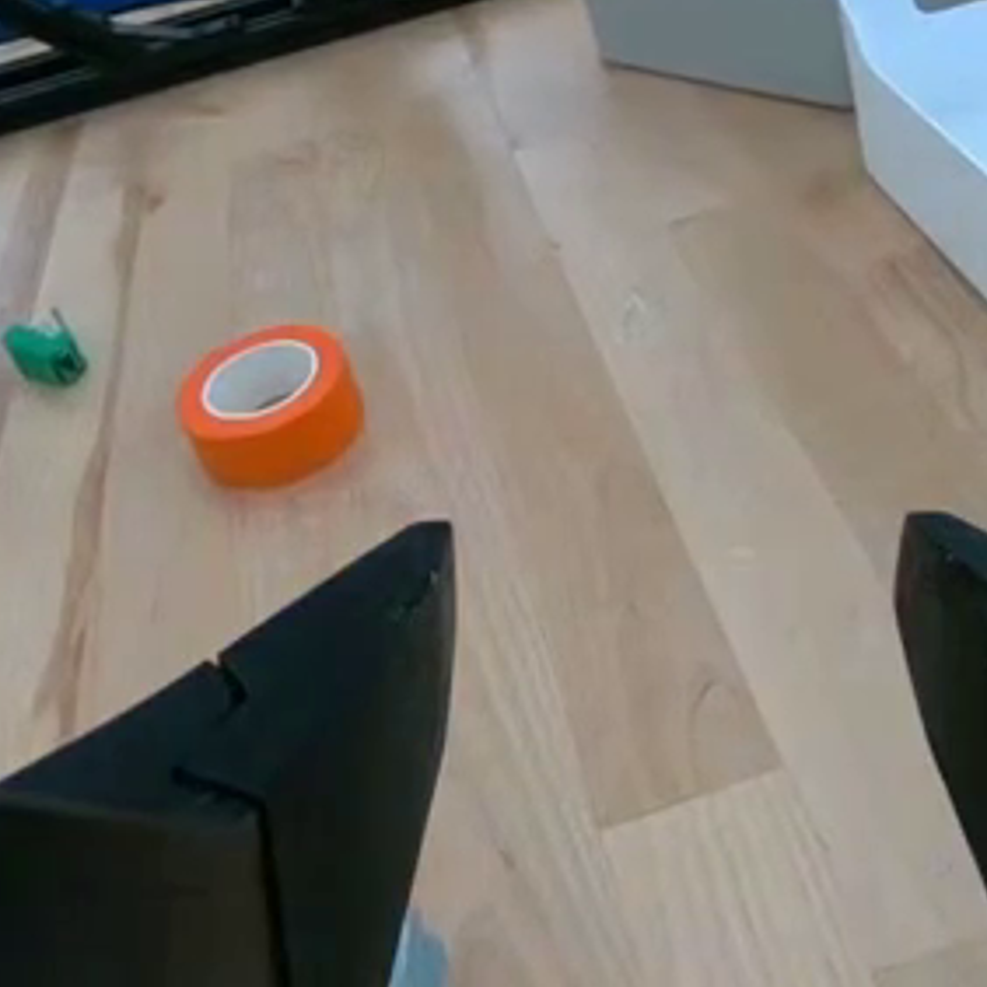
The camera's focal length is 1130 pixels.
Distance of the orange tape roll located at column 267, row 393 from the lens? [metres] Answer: It's roughly 0.408 m from the lens.
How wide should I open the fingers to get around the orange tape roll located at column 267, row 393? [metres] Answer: About 0.060 m, judging by the image.
